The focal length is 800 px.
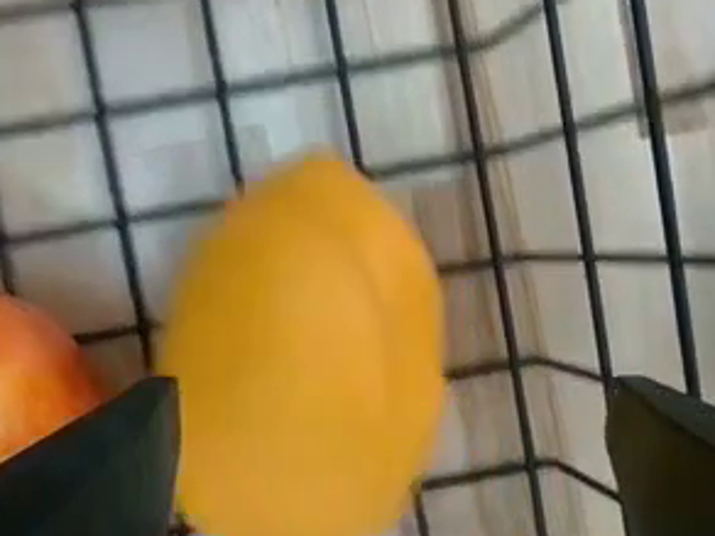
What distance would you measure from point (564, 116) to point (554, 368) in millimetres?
60

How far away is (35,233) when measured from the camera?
181 mm

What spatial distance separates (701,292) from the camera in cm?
19.4

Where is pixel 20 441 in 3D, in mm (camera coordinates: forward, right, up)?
(129, -56, -29)

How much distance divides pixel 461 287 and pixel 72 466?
124mm

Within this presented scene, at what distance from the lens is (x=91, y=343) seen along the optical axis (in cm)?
18.2

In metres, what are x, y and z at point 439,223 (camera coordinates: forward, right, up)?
(0.187, 0.019, 0.010)

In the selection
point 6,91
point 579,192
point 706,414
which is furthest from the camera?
point 6,91

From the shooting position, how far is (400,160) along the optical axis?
18.6 cm

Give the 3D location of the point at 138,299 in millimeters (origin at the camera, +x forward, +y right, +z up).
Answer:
(183, -51, -7)

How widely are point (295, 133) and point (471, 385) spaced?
7.2 cm

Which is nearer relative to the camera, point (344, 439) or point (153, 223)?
point (344, 439)

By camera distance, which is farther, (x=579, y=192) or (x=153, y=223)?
(x=153, y=223)

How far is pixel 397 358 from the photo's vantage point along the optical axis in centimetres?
13.7

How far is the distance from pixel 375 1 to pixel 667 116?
0.07 m

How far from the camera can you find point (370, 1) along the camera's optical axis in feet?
0.60

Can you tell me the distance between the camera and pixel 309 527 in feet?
0.45

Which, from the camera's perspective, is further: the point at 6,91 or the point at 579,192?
the point at 6,91

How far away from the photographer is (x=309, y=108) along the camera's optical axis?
184mm

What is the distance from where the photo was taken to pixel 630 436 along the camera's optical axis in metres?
0.10

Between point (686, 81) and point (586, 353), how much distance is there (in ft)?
0.23

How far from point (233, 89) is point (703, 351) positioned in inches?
5.07

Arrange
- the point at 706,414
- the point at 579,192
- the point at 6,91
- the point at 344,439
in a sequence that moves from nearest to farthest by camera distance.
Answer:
the point at 706,414, the point at 344,439, the point at 579,192, the point at 6,91
